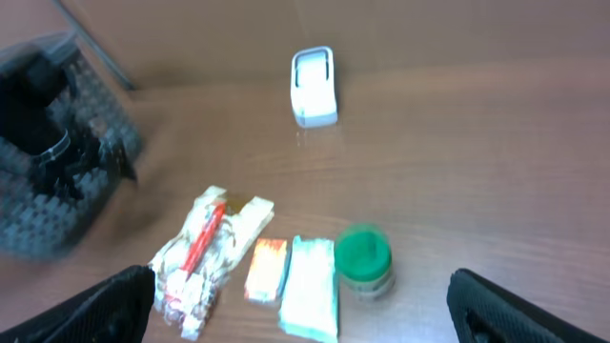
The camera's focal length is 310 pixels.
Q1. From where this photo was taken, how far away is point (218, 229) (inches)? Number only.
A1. 20.2

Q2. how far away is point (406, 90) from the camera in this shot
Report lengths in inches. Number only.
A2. 24.2

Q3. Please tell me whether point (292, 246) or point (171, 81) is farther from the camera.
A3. point (171, 81)

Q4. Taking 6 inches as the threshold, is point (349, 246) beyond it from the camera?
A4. yes

